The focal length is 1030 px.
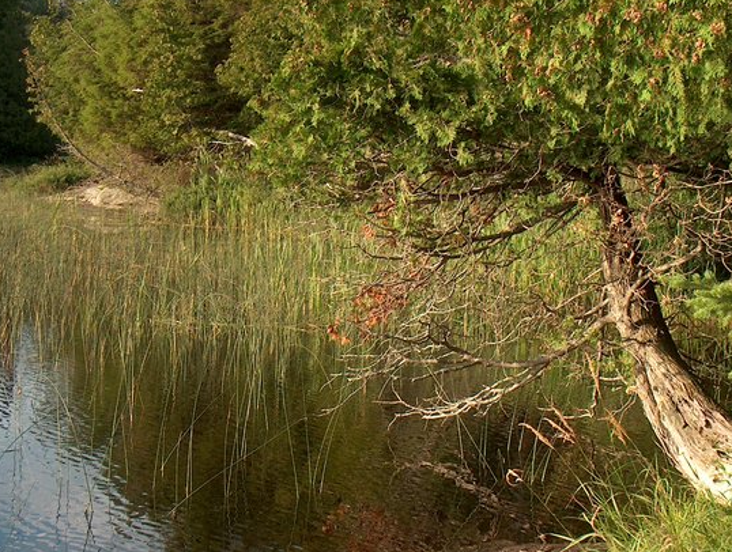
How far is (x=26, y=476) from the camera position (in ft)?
21.5

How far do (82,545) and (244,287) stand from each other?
4815 millimetres

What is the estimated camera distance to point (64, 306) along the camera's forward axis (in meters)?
9.83

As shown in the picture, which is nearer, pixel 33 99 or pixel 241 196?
pixel 241 196

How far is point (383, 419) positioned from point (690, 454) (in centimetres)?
297

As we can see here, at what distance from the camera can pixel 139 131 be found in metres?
22.7

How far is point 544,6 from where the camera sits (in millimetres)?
4933

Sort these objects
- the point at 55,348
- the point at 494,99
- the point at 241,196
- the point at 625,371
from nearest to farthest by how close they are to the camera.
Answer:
the point at 494,99, the point at 625,371, the point at 55,348, the point at 241,196

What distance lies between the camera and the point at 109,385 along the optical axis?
8.47 meters

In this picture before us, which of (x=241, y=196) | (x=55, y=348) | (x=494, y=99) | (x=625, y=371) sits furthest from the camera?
(x=241, y=196)

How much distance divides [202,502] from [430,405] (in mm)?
2341

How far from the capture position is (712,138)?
5.42m

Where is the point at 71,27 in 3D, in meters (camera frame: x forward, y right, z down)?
(30.02, -8.74, -7.36)

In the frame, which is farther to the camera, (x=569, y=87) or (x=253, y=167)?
(x=253, y=167)

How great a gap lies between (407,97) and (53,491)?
322cm

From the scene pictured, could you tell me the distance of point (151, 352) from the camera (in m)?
9.43

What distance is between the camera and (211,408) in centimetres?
816

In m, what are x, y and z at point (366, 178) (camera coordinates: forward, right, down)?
(6.25, 0.00, -0.59)

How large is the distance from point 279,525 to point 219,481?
755 millimetres

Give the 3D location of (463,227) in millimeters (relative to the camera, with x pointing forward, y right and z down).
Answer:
(6369, 600, -299)

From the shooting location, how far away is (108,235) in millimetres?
11796

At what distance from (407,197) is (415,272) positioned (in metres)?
0.67
